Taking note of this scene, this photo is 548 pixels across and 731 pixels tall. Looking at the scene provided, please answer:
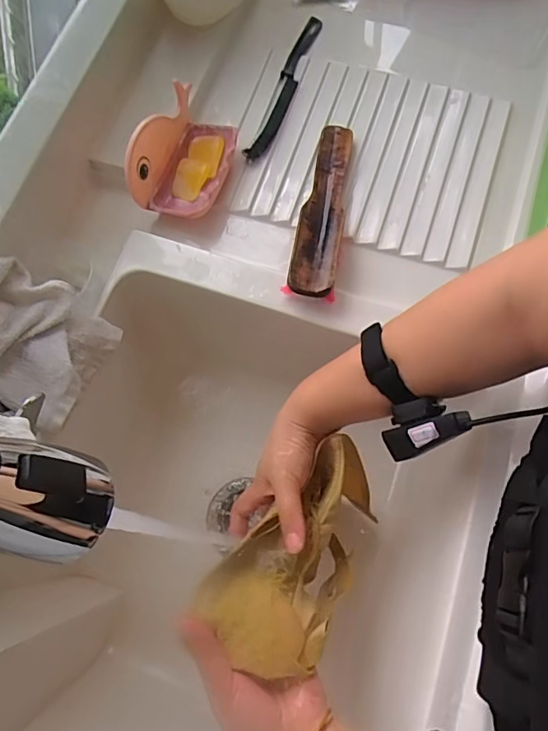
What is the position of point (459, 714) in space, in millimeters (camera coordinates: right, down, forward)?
(153, 289, 408)

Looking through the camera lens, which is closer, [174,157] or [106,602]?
[174,157]

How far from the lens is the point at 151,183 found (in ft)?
1.818

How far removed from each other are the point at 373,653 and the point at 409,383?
0.342 m

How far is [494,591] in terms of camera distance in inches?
14.36

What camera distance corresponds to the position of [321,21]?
25.33 inches

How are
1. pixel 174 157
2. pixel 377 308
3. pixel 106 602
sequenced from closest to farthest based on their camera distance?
pixel 377 308 → pixel 174 157 → pixel 106 602

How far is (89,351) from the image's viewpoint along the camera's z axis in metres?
0.523

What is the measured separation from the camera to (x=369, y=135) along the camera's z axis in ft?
2.292

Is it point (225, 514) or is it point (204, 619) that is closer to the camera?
point (204, 619)

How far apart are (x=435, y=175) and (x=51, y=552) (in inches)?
21.04

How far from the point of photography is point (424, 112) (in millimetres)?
644

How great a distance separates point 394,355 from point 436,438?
3.02 inches

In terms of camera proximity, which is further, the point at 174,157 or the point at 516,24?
the point at 516,24

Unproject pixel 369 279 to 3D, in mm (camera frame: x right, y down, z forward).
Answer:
(103, -92, 531)

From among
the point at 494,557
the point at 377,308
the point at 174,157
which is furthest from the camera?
the point at 174,157

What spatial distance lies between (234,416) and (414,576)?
30.8 cm

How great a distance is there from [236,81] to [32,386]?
20.19 inches

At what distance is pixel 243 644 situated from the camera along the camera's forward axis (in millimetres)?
388

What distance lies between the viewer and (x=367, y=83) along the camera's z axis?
2.052 ft

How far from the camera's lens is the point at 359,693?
533mm

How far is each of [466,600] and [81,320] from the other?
1.501 ft

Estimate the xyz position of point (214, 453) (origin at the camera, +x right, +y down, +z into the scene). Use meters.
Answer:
(-0.087, 0.129, 0.719)
